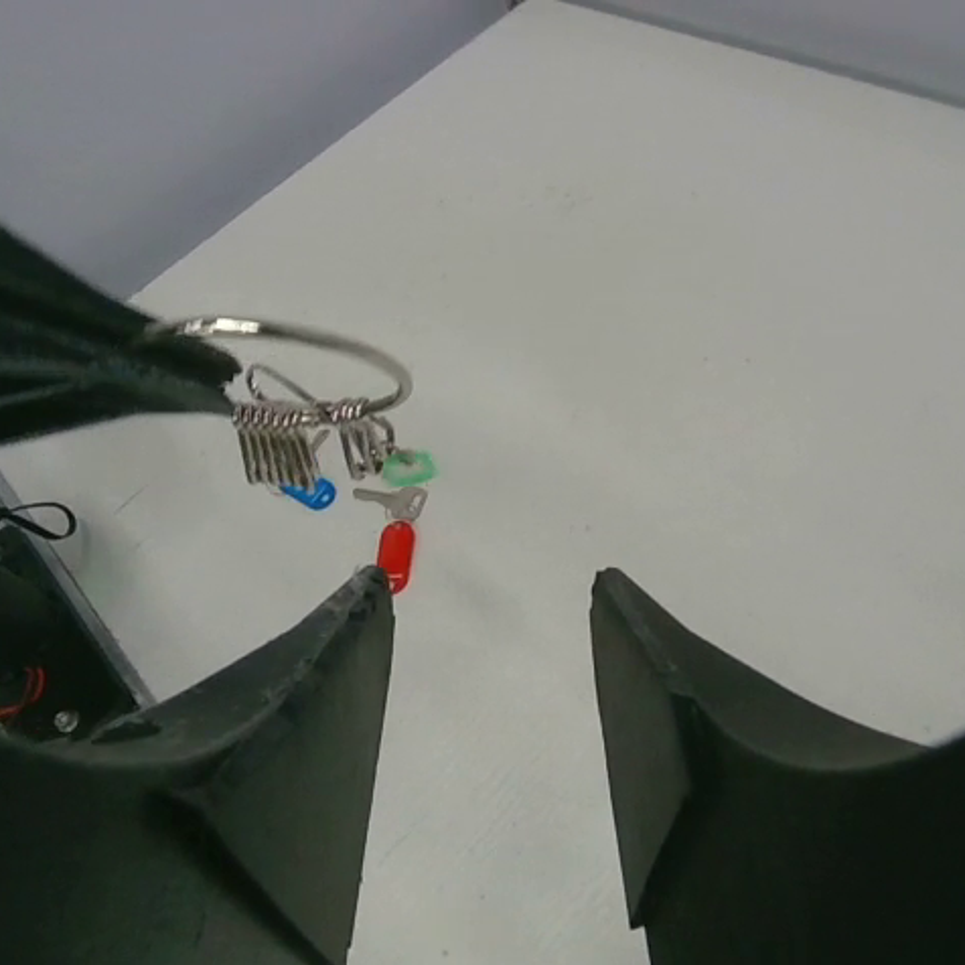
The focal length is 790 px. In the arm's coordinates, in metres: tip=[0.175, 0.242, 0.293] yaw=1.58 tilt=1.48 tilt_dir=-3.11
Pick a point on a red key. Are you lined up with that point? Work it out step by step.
Red key: pixel (400, 536)
Going straight down, the gripper lands at: (631, 848)
Offset right in the image ≈ -0.126 m
Offset up in the image ≈ 0.186 m
Image right, in the arm's axes = (cos(yaw), sin(yaw)) = (cos(1.58), sin(1.58)) = (-0.009, 1.000)
Image up, in the arm's axes = (-sin(yaw), cos(yaw)) = (-1.000, -0.009)
Move = offset right × image right + offset up × image up = -0.126 × (-0.009, 1.000) + 0.186 × (-1.000, -0.009) = (-0.185, -0.128) m
Goal = tip + move = (0.175, 0.242) + (-0.185, -0.128) = (-0.010, 0.114) m
Distance to move = √((-0.185)² + (-0.128)²) = 0.225 m
Lined up (within 0.02 m)? 0.225 ≥ 0.02, so no
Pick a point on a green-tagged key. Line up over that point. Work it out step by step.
Green-tagged key: pixel (408, 467)
Going straight down, the gripper lands at: (631, 848)
Offset right in the image ≈ -0.123 m
Offset up in the image ≈ 0.235 m
Image right, in the arm's axes = (cos(yaw), sin(yaw)) = (cos(1.58), sin(1.58)) = (-0.009, 1.000)
Image up, in the arm's axes = (-sin(yaw), cos(yaw)) = (-1.000, -0.009)
Move = offset right × image right + offset up × image up = -0.123 × (-0.009, 1.000) + 0.235 × (-1.000, -0.009) = (-0.234, -0.125) m
Goal = tip + move = (0.175, 0.242) + (-0.234, -0.125) = (-0.059, 0.117) m
Distance to move = √((-0.234)² + (-0.125)²) = 0.265 m
Lined up before moving (within 0.02 m)? 0.265 ≥ 0.02, so no
